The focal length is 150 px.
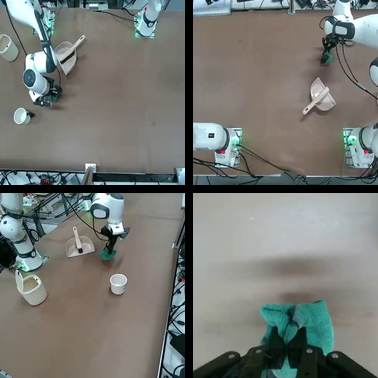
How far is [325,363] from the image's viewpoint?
92 millimetres

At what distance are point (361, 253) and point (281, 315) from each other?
0.508ft

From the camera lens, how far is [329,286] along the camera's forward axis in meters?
0.228

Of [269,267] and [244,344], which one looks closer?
[269,267]

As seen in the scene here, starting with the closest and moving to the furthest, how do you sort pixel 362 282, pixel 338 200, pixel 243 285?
pixel 338 200
pixel 362 282
pixel 243 285

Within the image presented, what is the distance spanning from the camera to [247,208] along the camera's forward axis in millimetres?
215

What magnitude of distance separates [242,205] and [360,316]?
24.8cm

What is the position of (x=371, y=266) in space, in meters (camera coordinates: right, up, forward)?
(0.129, 0.028, 0.214)

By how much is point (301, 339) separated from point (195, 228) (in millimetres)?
222

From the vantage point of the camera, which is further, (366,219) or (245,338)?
(245,338)

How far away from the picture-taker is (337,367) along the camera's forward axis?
8.7cm

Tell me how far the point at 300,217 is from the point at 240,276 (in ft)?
0.416

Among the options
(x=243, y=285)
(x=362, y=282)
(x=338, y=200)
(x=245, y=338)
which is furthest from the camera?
(x=245, y=338)

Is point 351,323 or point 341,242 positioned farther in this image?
point 351,323

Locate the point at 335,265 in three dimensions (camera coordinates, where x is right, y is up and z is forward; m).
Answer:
(0.075, 0.031, 0.220)

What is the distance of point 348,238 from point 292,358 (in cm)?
17.8

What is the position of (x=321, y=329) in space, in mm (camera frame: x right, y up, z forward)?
(35, -43, 145)

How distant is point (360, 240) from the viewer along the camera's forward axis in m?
0.207

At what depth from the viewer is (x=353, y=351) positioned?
25.2 cm

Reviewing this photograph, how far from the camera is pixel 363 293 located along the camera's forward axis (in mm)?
225

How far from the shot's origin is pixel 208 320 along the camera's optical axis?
0.267 m

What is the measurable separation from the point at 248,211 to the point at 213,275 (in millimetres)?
111

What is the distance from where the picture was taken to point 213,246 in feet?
0.768
